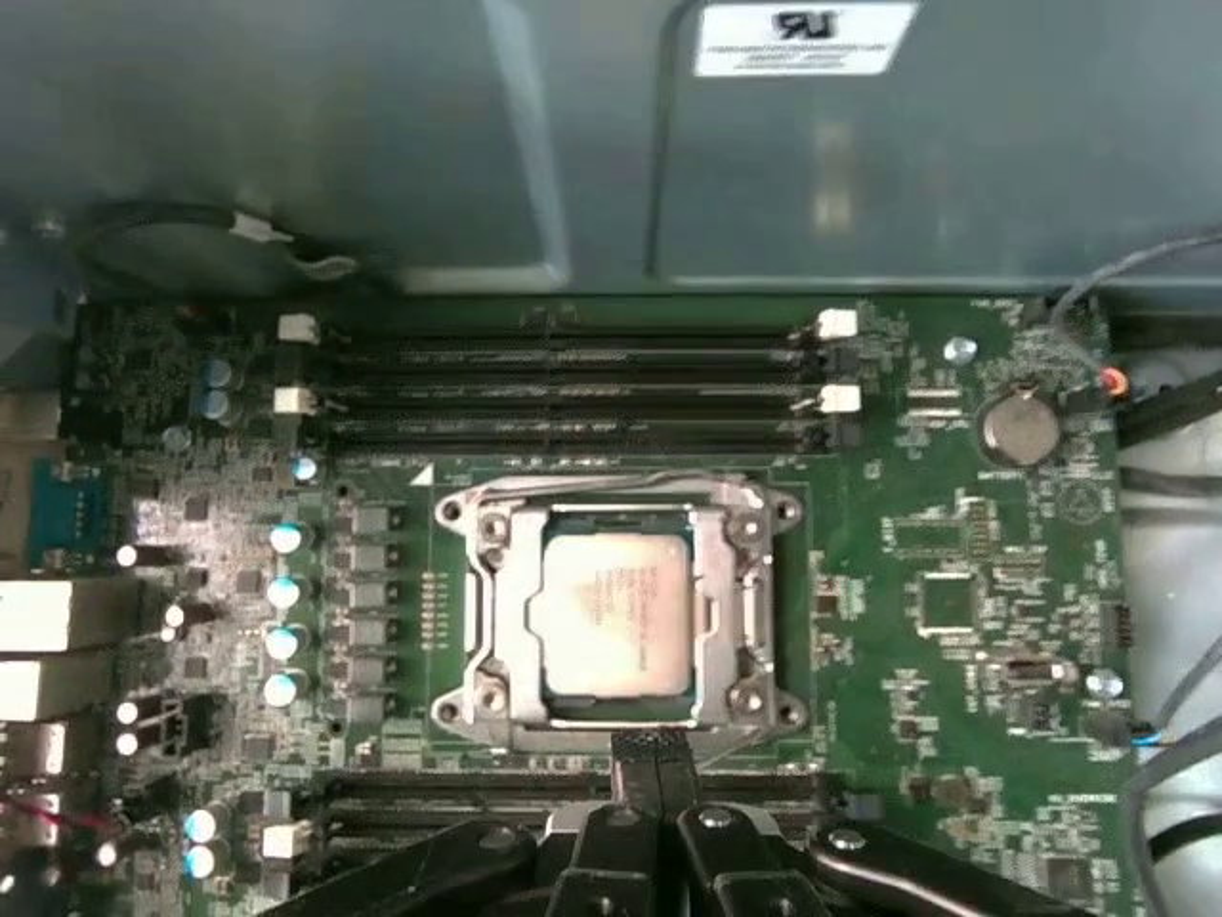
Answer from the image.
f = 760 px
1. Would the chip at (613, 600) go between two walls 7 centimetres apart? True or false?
true
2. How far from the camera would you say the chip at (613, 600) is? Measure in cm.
20.4 centimetres
